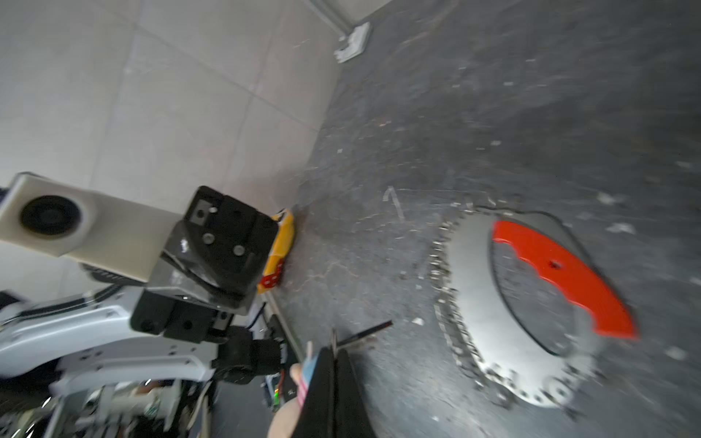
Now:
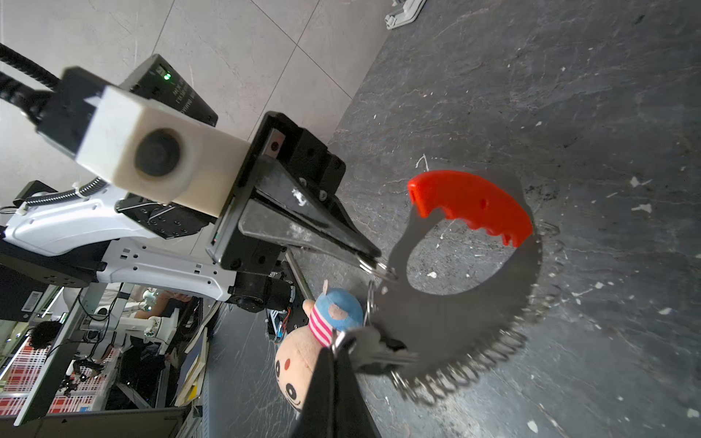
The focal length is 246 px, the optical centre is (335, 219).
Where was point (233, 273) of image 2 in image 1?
[213, 344]
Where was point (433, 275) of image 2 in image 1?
[419, 322]
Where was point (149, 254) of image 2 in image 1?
[115, 347]
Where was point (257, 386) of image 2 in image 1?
out of view
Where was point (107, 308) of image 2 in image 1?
[95, 399]
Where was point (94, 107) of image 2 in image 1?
moved
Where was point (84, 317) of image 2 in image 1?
[68, 416]
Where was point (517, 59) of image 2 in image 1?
[463, 78]
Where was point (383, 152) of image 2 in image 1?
[352, 188]
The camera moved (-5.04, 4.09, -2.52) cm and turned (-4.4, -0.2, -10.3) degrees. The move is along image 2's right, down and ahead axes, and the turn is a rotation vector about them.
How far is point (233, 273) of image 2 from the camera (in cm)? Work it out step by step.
In image 1: (213, 344)
Lens distortion: small, but non-square pixels can throw off triangulation
Estimated depth: about 46.8 cm
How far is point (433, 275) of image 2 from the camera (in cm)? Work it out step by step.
In image 1: (419, 322)
Lens distortion: small
Corrected for the turn = (419, 322) rotated by (4.4, 0.2, 10.3) degrees = (400, 313)
Disparity in y = 313 - 275 = 38 px
Pixels from centre = 313 - 219 = 94 px
Depth = (focal length * move down - pixels from centre * move ahead) / disparity = (246 * 4.09 - 94 * (-2.52)) / 38 = (1006.14 - (-236.88)) / 38 = 1243.02 / 38 = 32.7 cm
